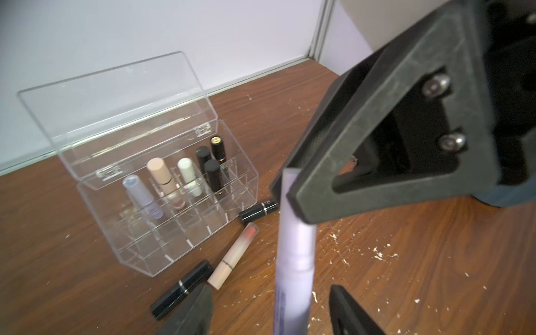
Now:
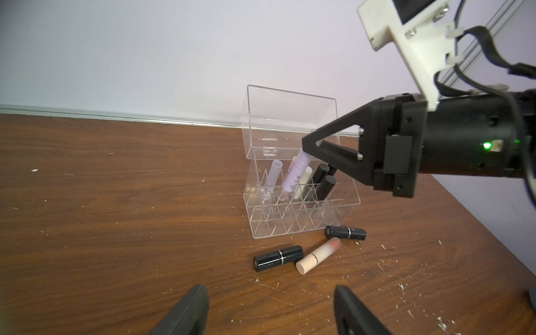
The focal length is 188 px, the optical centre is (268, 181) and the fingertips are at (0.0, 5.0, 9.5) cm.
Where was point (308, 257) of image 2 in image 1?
[219, 268]
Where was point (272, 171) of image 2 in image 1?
[133, 191]
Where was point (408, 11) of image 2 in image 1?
out of view
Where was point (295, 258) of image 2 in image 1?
[203, 277]
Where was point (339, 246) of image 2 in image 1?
[256, 230]
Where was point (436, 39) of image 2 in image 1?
out of view
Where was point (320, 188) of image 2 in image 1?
[209, 177]
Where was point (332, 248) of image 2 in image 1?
[248, 238]
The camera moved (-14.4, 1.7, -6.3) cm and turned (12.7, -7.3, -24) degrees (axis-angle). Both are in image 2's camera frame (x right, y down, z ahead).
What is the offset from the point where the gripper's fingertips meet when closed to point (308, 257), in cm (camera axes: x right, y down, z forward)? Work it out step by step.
In image 1: (219, 268)
Lens distortion: small
Without the rotation = (219, 268) rotated by (-12.7, 7.3, 24) degrees = (197, 293)
Parallax in x = 197 − 308 = -111 px
Pixels from centre = 197 − 268 = -71 px
Depth = (focal length × move right − pixels from centre × move ahead) ÷ parallax = (188 × (-14.4) − (-71) × (-6.3)) ÷ (-111) = (-2707.2 − 447.3) ÷ (-111) = -3154.5 ÷ (-111) = 28.4 cm
Right of the camera ≈ 6.1 cm
Down from the camera ≈ 10.7 cm
Offset = (right, down, depth) − fingertips = (6.1, 10.7, 28.4) − (0.0, 5.0, 9.5) = (6.1, 5.7, 18.9) cm
Between the fingers? no
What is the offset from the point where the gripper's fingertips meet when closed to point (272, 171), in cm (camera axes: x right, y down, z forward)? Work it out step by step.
In image 1: (133, 191)
Lens distortion: small
Without the rotation = (133, 191) rotated by (-12.7, 7.3, 24) degrees = (164, 182)
Parallax in x = 164 − 272 = -108 px
Pixels from centre = 164 − 268 = -104 px
Depth = (focal length × move right − pixels from centre × move ahead) ÷ parallax = (188 × (-14.4) − (-104) × (-6.3)) ÷ (-108) = (-2707.2 − 655.2) ÷ (-108) = -3362.4 ÷ (-108) = 31.1 cm
Right of the camera ≈ 0.7 cm
Down from the camera ≈ -1.5 cm
Offset = (right, down, depth) − fingertips = (0.7, -1.5, 31.1) − (0.0, 5.0, 9.5) = (0.7, -6.5, 21.6) cm
Between the fingers? no
